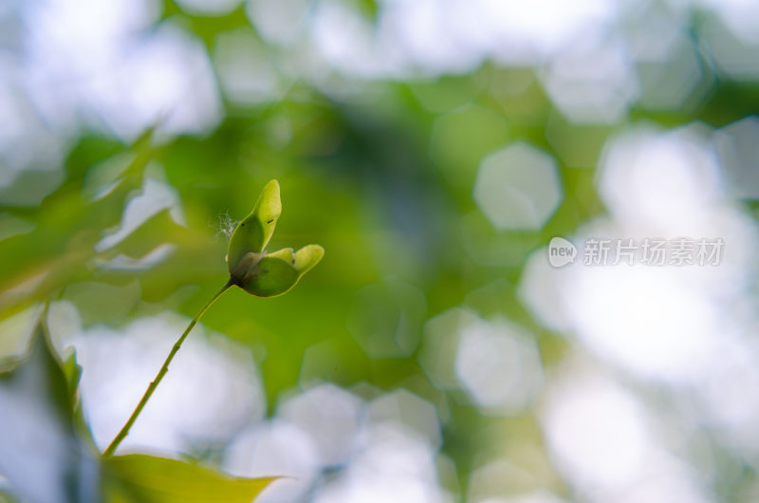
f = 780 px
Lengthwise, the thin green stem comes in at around 1.8 inches.
